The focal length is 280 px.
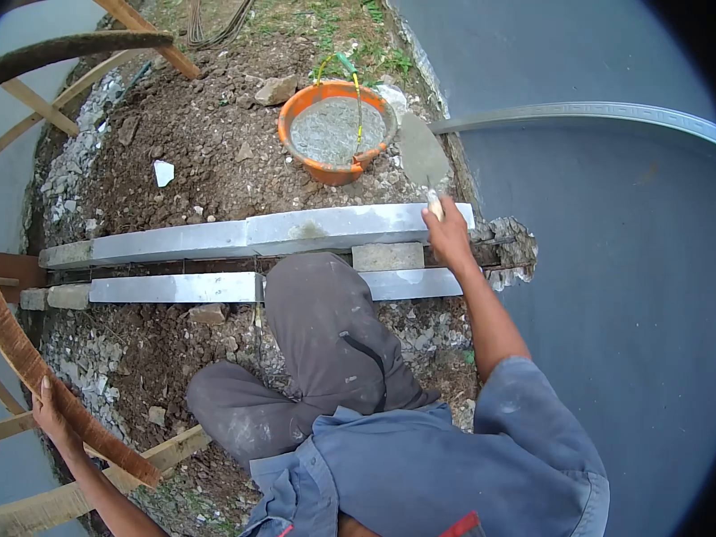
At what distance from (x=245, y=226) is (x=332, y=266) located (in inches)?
12.83

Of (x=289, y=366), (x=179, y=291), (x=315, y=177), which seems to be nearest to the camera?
(x=289, y=366)

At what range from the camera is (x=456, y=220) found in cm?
45.6

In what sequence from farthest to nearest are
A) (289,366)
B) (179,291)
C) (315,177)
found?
(315,177) > (179,291) > (289,366)

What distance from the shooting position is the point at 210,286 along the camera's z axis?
24.70 inches

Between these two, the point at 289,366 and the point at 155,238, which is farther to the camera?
the point at 155,238

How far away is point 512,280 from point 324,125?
612mm

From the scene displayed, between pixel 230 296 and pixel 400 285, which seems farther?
pixel 400 285

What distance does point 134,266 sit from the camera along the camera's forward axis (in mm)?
817

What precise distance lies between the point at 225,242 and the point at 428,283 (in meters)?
0.55

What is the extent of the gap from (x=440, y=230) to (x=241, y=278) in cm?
48.0

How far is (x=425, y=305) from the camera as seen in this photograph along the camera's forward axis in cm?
85.4

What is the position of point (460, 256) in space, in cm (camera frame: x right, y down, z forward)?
(17.1, -2.1, 43.6)

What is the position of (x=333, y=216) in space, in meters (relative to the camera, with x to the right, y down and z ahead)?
(-0.059, -0.130, 0.674)

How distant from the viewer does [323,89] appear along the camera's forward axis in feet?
2.03

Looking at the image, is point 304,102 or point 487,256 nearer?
point 304,102

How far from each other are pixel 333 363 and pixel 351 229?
13.72 inches

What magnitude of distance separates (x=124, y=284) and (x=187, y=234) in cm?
24.8

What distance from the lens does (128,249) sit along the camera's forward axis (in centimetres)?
62.9

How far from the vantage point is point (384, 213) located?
2.250ft

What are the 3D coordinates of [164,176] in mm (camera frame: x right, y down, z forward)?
(-618, -316, 703)

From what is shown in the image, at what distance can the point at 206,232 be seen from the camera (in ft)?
2.22

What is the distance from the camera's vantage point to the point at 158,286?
596 mm
